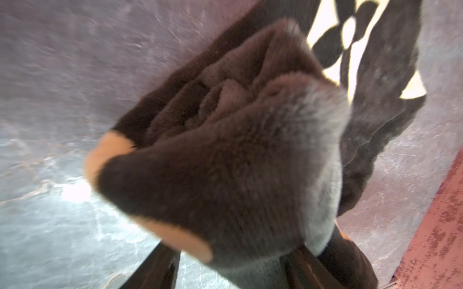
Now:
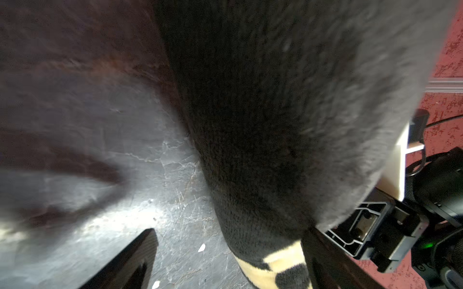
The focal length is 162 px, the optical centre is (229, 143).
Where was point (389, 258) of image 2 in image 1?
out of view
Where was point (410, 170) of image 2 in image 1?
out of view
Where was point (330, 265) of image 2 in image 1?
on the gripper
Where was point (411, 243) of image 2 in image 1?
out of view
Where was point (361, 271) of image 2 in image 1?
on the gripper
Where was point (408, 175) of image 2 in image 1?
out of view
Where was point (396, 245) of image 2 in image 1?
out of view
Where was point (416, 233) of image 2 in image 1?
out of view
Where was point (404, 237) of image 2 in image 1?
out of view
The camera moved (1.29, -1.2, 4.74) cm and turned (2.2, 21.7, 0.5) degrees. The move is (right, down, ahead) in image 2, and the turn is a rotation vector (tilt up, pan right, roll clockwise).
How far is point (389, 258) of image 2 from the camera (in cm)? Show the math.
Same point in image 1: out of view, so can't triangulate
Estimated depth ≈ 15.1 cm
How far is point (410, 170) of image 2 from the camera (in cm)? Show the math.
Same point in image 1: out of view, so can't triangulate
Estimated depth ≈ 21.1 cm
